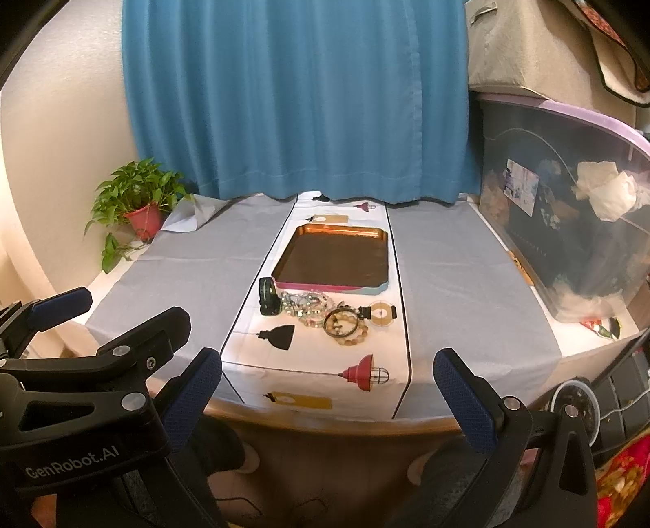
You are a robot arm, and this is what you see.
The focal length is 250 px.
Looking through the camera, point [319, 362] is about 15.0 inches away.
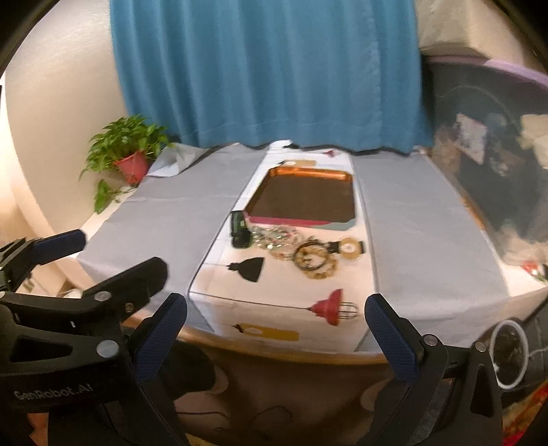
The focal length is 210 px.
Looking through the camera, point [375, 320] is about 3.9 inches away.
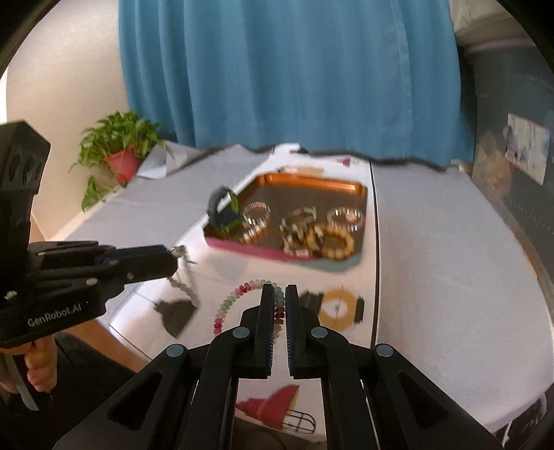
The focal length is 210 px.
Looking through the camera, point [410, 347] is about 6.5 inches away.
